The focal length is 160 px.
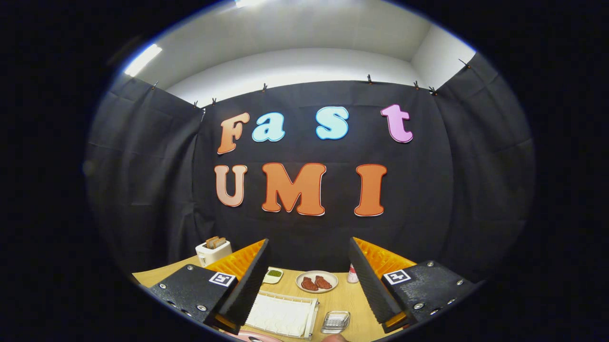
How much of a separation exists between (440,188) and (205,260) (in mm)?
1244

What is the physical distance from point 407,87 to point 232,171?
1.325 m

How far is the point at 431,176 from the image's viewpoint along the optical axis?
0.642 m

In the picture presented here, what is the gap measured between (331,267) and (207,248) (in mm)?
648

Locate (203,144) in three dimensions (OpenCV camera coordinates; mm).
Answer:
(-795, -281, 957)

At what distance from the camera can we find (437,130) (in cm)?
65.0

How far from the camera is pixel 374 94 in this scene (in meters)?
0.760

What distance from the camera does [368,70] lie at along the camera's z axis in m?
0.884

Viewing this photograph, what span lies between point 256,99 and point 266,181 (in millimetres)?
684

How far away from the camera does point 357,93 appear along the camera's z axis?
0.782 meters

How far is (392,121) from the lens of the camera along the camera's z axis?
722mm

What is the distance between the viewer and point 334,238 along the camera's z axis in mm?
718

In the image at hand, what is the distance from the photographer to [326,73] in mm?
947

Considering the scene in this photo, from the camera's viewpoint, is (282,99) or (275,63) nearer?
(282,99)

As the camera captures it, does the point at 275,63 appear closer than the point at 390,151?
No

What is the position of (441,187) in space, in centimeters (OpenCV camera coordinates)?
(72.2, 6.5, 61.9)

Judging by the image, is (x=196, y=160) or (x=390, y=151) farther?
(x=196, y=160)
